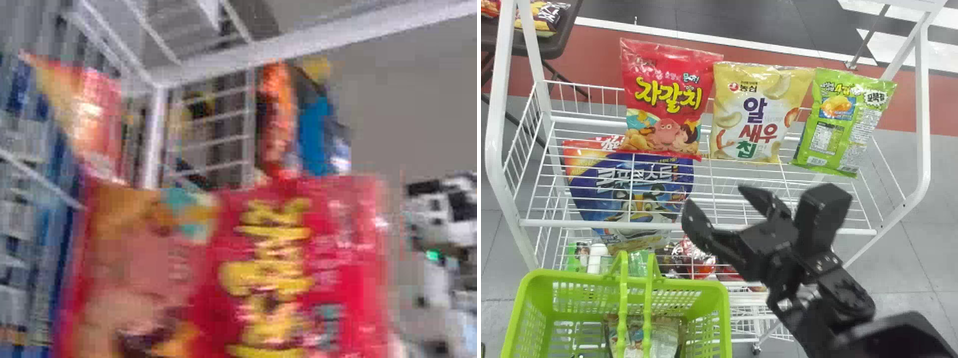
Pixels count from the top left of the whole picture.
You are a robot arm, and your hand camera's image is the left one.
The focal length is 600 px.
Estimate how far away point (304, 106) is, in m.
1.709
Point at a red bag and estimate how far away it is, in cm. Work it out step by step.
Position in the image: (261, 284)
Endpoints: (64, 291), (386, 287)
Apparent size = sqrt((386 - 64)^2 + (291 - 287)^2) = 322 px
Actual size: about 21.6 cm
Depth = focal length * actual size / apparent size = 600 * 21.6 / 322 = 40.2 cm
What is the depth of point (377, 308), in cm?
38.2
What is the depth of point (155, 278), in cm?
38.9
